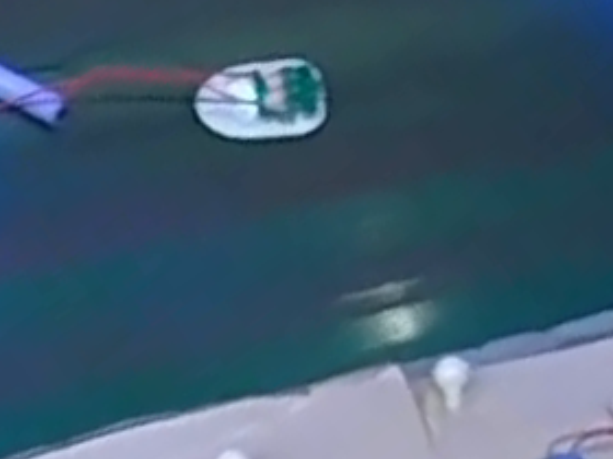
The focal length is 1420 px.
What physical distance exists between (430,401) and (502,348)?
0.04 m

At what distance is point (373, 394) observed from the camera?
0.55 metres

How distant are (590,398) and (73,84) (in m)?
0.29

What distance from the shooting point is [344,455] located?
1.753 ft

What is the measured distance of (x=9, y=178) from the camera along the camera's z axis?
68.3 cm

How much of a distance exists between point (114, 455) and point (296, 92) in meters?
0.21

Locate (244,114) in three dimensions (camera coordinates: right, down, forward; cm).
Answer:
(-2.9, -5.4, 67.0)

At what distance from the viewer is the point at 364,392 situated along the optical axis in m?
0.55

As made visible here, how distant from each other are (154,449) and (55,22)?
0.28m

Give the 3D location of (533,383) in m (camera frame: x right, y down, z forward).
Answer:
(0.088, 0.060, 0.552)

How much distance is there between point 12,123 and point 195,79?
0.09 m

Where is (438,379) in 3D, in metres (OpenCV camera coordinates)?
(0.051, 0.058, 0.547)

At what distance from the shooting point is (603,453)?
1.727ft

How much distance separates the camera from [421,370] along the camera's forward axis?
555mm

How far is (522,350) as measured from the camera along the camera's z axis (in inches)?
22.15

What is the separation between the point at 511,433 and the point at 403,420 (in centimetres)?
4.1

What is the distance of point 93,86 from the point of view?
2.229ft

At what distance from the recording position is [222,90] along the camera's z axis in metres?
0.68

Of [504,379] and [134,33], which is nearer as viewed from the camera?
[504,379]
